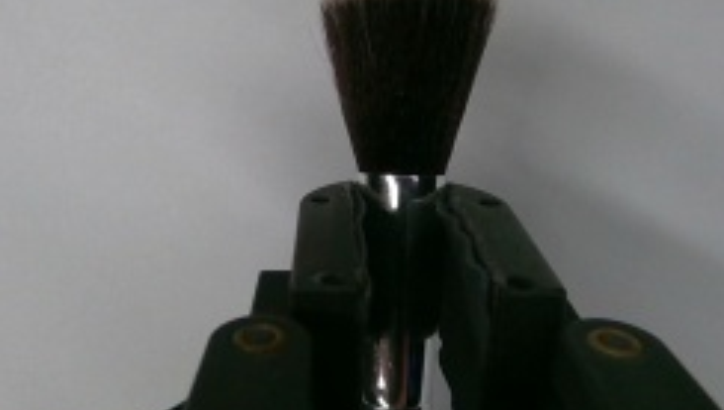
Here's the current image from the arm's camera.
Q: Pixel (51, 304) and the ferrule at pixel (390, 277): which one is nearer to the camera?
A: the ferrule at pixel (390, 277)
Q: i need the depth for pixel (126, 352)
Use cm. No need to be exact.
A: 14 cm
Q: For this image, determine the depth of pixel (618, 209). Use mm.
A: 133 mm
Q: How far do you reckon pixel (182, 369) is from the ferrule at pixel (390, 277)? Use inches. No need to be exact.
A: 3 in
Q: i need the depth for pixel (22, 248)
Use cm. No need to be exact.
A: 15 cm
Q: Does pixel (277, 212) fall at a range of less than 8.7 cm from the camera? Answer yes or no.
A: no
